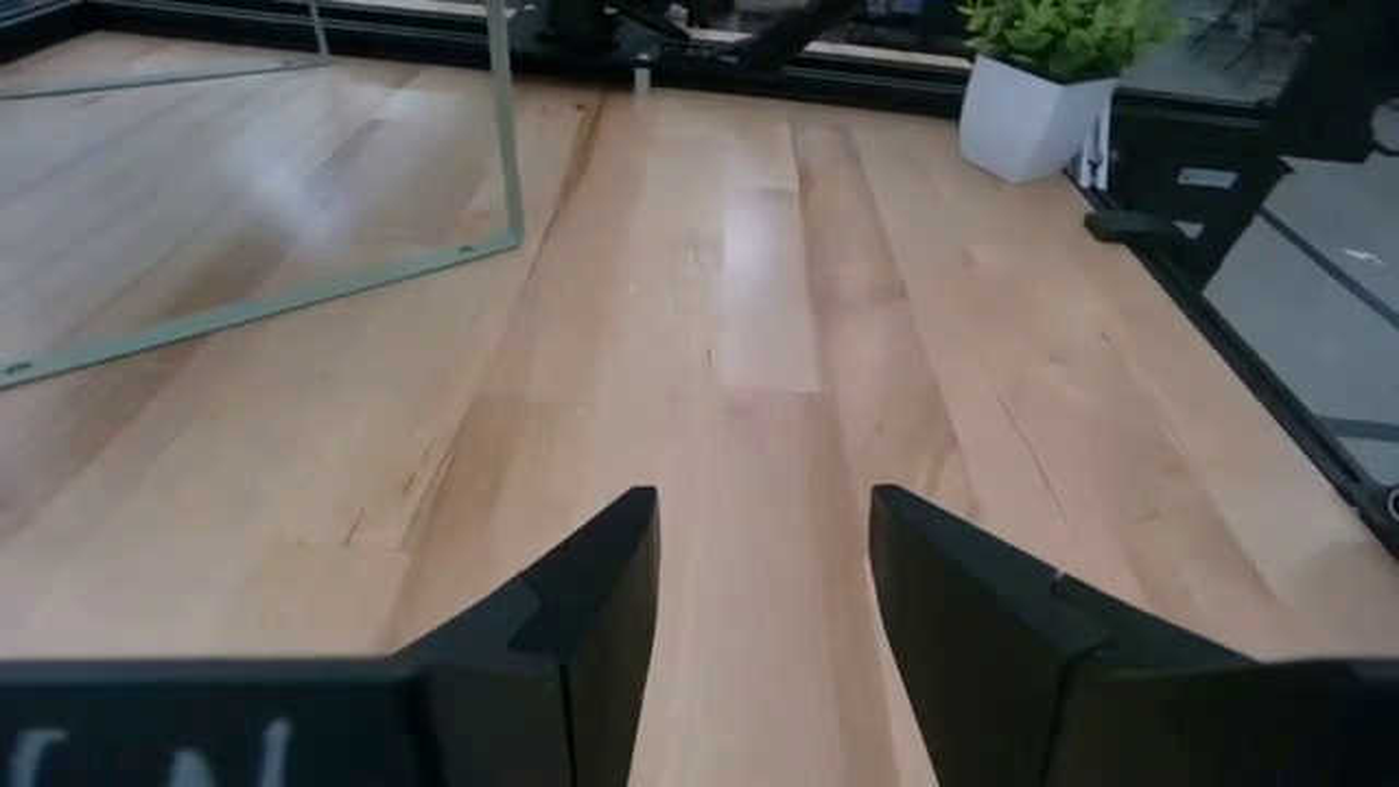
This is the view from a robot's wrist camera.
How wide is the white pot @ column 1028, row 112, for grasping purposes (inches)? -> 3.2
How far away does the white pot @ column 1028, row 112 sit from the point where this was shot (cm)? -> 43.7
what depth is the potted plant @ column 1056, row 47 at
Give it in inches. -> 16.2
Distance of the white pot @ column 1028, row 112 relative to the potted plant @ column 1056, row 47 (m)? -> 0.039
